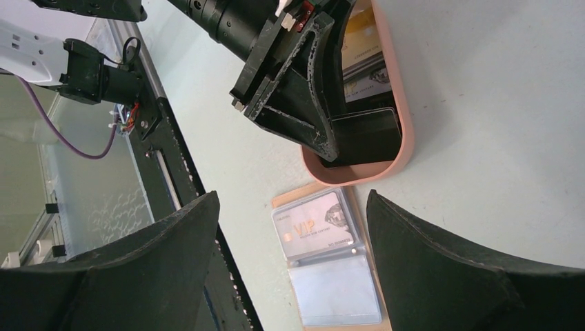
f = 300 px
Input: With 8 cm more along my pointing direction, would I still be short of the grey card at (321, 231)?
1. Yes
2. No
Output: 2.
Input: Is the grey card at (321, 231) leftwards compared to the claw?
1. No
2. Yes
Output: 1.
